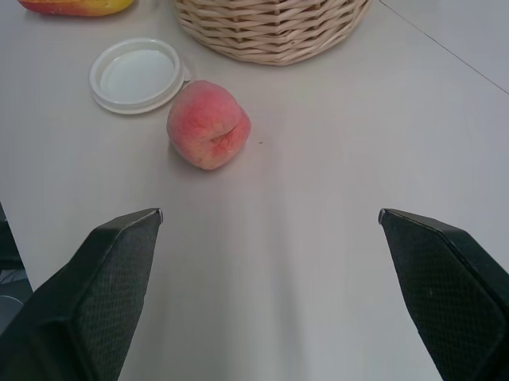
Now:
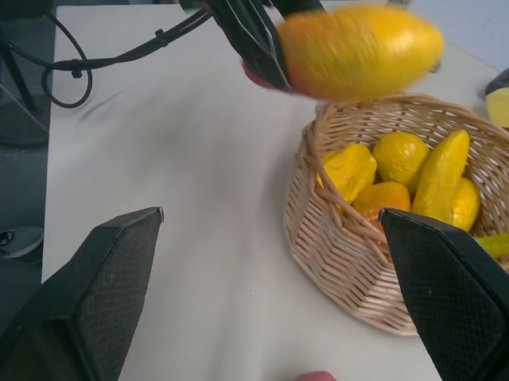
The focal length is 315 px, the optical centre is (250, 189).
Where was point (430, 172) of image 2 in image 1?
out of view
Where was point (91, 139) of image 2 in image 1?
out of view
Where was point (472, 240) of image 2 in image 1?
on the gripper
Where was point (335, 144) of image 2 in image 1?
out of view
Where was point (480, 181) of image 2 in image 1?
out of view
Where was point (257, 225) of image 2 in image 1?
[145, 31]
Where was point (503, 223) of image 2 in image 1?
out of view
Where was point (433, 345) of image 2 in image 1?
on the gripper
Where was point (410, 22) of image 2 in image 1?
out of view
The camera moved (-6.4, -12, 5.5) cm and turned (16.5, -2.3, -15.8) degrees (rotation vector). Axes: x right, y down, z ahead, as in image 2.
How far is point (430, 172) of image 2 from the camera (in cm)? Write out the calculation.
Same point in image 1: out of view, so can't triangulate
Depth by eye ≈ 29.0 cm
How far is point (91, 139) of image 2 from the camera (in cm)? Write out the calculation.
Same point in image 1: out of view, so can't triangulate
Depth by eye ≈ 35.9 cm
